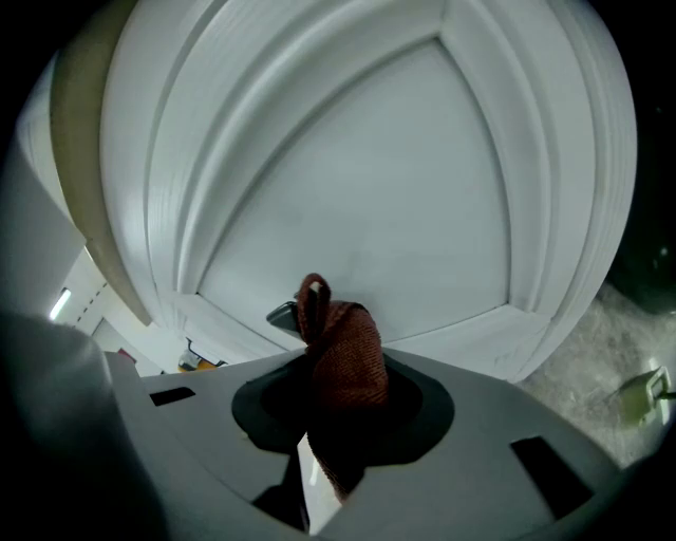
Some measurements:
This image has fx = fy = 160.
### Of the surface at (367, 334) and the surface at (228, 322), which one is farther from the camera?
the surface at (228, 322)

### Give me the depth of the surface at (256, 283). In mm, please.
81 mm

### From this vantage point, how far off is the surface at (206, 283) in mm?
88 mm

